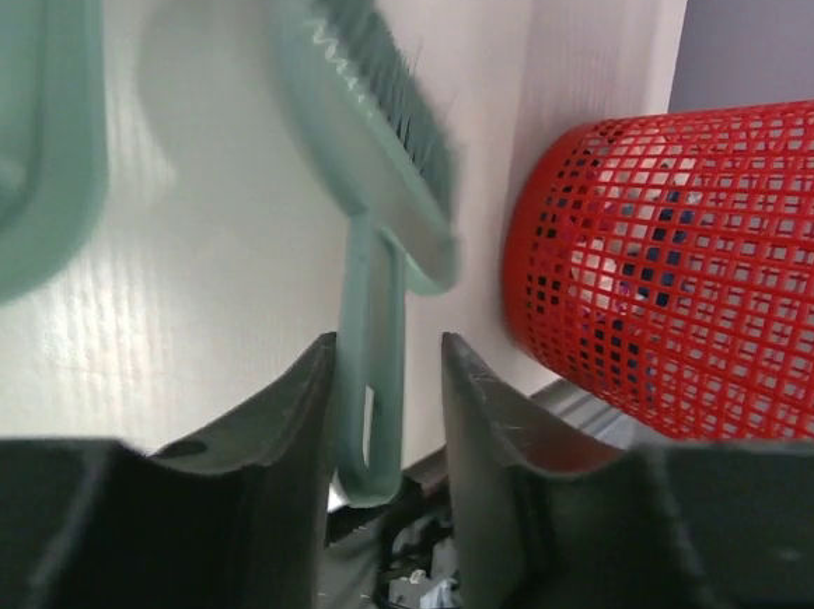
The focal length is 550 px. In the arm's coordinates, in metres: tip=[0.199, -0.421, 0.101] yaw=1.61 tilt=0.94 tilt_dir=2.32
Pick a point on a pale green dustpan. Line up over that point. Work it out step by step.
Pale green dustpan: at (23, 53)
Where the gripper would land: (226, 281)
Error right in the picture ≈ -0.052 m
Error up in the picture ≈ 0.078 m
Picture right, in the arm's axes = (cos(yaw), sin(yaw)) = (cos(1.61), sin(1.61)) = (-0.039, 0.999)
Picture up, in the arm's axes = (-sin(yaw), cos(yaw)) = (-0.999, -0.039)
Move = error right × picture right + error up × picture up = -0.052 × (-0.039, 0.999) + 0.078 × (-0.999, -0.039) = (-0.076, -0.055) m
New position = tip + move = (0.199, -0.421) + (-0.076, -0.055) = (0.123, -0.476) m
Distance to move = √((-0.076)² + (-0.055)²) = 0.094 m
Lined up to begin with (within 0.02 m)? 0.094 ≥ 0.02, so no
